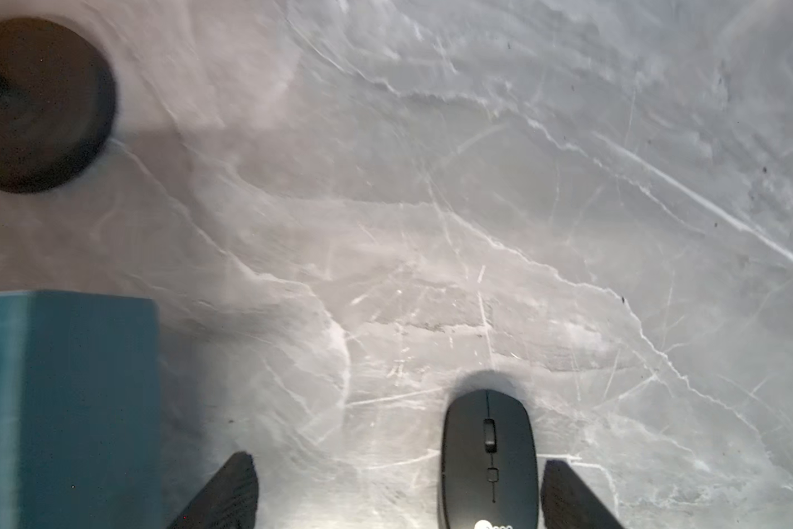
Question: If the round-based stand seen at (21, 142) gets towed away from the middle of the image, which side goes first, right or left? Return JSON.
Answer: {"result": "left"}

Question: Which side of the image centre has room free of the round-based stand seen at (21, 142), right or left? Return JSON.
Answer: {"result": "right"}

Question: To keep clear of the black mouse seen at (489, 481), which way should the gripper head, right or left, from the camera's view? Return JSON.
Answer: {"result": "left"}

